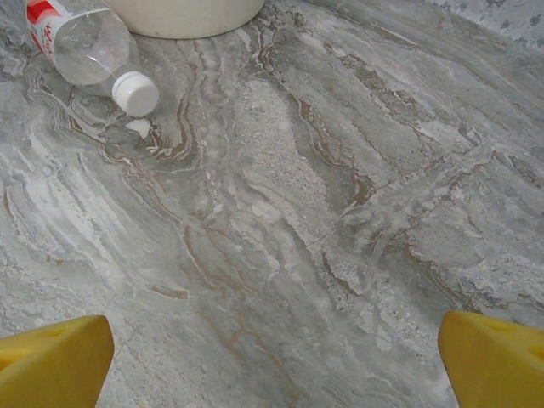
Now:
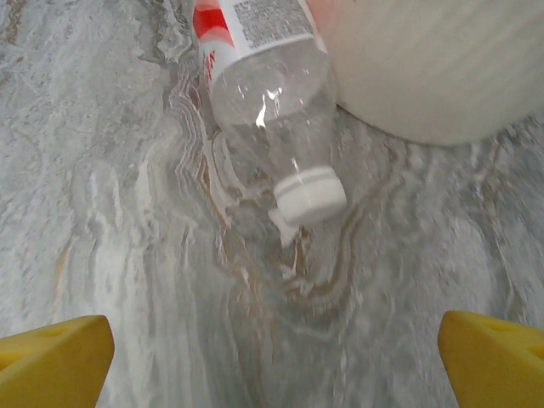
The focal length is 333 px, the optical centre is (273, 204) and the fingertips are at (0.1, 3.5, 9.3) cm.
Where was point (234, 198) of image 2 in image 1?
[100, 128]
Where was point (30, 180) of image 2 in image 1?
out of view
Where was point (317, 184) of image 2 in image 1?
[130, 79]
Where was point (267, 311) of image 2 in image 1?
[149, 171]
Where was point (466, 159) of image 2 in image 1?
[243, 49]
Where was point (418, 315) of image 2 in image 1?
[245, 136]
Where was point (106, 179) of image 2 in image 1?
[11, 152]
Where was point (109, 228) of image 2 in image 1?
[27, 174]
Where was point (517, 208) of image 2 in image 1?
[286, 61]
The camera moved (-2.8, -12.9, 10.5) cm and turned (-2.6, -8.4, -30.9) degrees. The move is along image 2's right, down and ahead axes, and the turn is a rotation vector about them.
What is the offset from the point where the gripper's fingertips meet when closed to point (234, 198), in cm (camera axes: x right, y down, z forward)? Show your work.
Same point in image 1: (100, 128)
Lens distortion: small
Corrected for the turn = (100, 128) rotated by (2.6, 8.4, 30.9) degrees = (217, 54)
Parallax in y = 54 - 198 = -144 px
Pixels from centre = 54 - 204 = -150 px
Depth = (focal length * move down - pixels from centre * move ahead) / parallax = (333 * (-12.9) - (-150) * 10.5) / (-144) = (-4295.7 - (-1575)) / (-144) = -2720.7 / (-144) = 18.9 cm
Right of the camera = (x - centre x) * depth / focal length = (234 - 273) * 18.9 / 333 = -2.2 cm
Down from the camera = (y - centre y) * depth / focal length = (198 - 204) * 18.9 / 333 = -0.3 cm
From the fingertips = (right, down, depth) - fingertips = (-2.2, -0.3, 18.9) - (0.1, 3.5, 9.3) = (-2.3, -3.8, 9.6) cm
Is that point where the fingertips would close? no
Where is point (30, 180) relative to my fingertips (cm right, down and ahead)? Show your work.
Same point in image 1: out of view, so can't triangulate
Estimated depth ~ 16.3 cm
Right of the camera ~ -12.1 cm
Down from the camera ~ -1.2 cm
From the fingertips = (right, down, depth) - fingertips = (-12.1, -1.2, 16.3) - (0.1, 3.5, 9.3) = (-12.2, -4.7, 7.0) cm
Is that point where the fingertips would close? no
